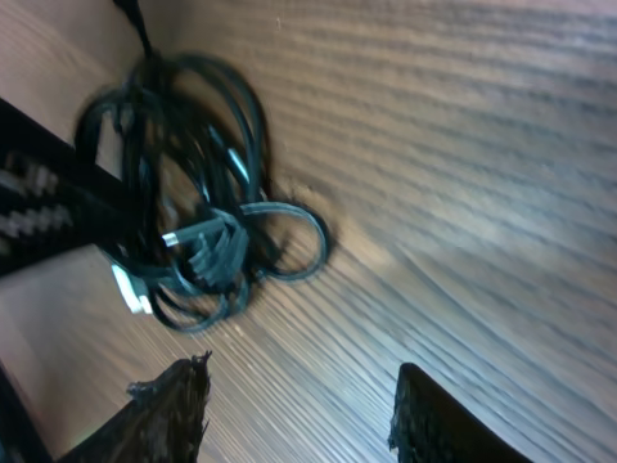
From the lens, the point at [510, 269] is about 13 cm away.
Of the point at [534, 71] and the point at [406, 243], the more remote from the camera is the point at [406, 243].
The picture puts the point at [169, 324] at a depth of 24 cm.
